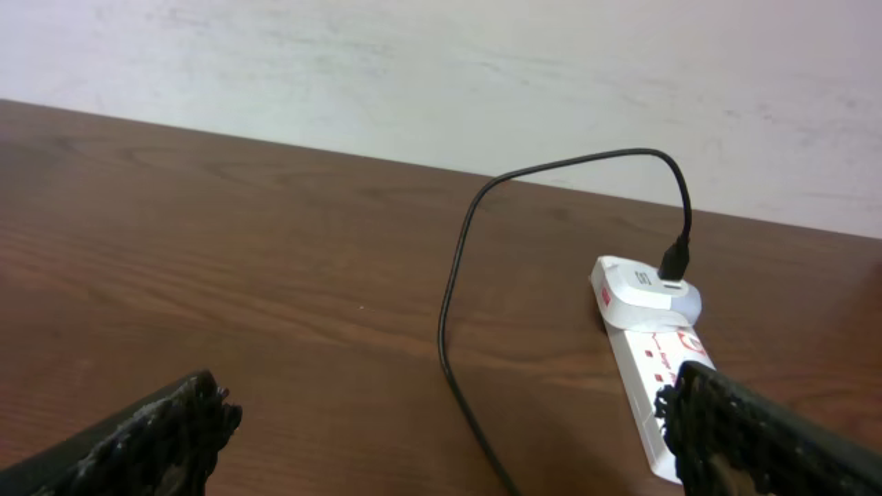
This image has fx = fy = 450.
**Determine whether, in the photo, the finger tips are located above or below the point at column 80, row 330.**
below

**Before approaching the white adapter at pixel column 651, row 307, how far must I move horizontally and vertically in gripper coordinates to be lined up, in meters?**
right by 0.157 meters and down by 0.107 meters

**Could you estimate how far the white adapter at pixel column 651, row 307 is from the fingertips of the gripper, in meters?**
~0.283 meters

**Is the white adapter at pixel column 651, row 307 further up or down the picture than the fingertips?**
up

